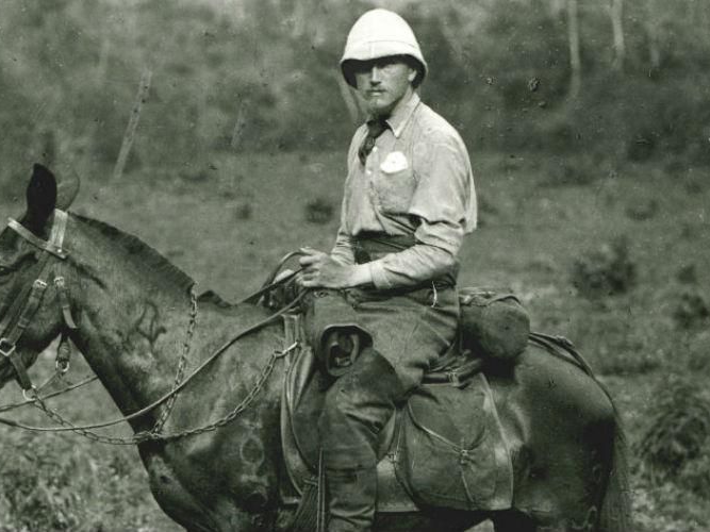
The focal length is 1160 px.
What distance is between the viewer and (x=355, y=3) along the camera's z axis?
41.3 feet

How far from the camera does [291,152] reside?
12.5 metres

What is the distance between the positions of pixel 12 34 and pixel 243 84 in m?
2.46

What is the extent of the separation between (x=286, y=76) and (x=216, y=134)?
102 centimetres

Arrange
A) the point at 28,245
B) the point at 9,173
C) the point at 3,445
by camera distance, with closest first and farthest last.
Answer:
the point at 28,245
the point at 3,445
the point at 9,173

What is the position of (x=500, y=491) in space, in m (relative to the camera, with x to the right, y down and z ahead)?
(0.66, 1.02, 5.25)

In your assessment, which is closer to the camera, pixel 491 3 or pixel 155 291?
pixel 155 291

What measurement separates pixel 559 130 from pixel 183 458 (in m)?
8.87

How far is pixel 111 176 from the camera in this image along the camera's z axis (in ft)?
40.3

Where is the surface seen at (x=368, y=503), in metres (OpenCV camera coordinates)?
(0.06, 1.03, 5.01)

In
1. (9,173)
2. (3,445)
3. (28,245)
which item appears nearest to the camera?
(28,245)

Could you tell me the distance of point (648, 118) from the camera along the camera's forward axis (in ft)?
42.6

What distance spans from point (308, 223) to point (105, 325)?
739 cm

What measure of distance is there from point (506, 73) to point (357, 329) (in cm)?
839

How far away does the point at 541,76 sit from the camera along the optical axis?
12954 millimetres

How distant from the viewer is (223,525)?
198 inches

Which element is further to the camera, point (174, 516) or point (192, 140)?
point (192, 140)

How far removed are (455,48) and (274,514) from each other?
8.62 m

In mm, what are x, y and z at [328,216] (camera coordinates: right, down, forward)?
(-289, -536, 12505)

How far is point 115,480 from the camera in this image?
9.39m

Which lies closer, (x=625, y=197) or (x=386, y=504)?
(x=386, y=504)

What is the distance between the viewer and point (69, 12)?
39.5 ft

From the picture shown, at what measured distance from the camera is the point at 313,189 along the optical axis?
1247 cm
